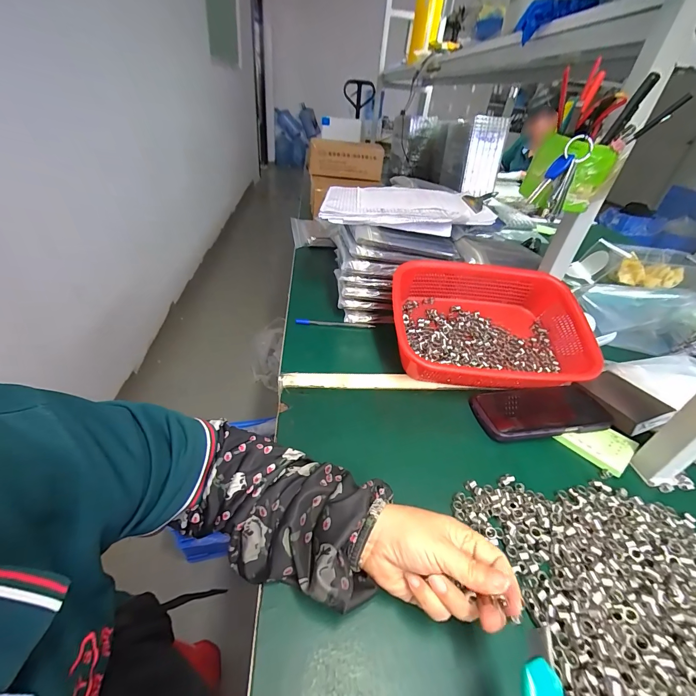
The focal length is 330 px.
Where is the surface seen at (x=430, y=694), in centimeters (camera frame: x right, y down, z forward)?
(5.8, 24.4, 23.6)

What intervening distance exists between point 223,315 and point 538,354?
1865mm

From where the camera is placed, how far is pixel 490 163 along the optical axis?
1578 millimetres

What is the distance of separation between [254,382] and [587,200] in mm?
1408

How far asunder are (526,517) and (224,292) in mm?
2158

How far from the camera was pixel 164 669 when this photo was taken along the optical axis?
296mm

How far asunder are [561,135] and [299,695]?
24.65 inches

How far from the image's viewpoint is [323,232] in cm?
95.9

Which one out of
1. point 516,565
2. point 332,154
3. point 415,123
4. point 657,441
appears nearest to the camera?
point 516,565

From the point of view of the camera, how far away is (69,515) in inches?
7.96

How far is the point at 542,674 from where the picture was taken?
0.189 metres

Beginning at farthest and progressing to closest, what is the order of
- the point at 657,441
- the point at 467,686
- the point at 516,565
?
the point at 657,441
the point at 516,565
the point at 467,686

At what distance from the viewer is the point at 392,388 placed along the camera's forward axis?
0.482 meters

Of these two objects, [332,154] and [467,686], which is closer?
[467,686]

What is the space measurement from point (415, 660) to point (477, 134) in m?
1.813

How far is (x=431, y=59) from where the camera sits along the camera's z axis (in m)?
1.246

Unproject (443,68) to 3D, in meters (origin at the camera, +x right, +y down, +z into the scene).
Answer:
(0.335, -0.976, 1.168)

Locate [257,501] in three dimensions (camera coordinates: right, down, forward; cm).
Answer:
(-7.6, 12.9, 28.0)

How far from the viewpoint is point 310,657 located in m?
0.243

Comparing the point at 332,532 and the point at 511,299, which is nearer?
the point at 332,532

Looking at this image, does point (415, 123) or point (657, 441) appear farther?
point (415, 123)

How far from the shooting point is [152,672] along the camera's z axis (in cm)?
28.8

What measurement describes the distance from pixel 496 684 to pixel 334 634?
0.123 m
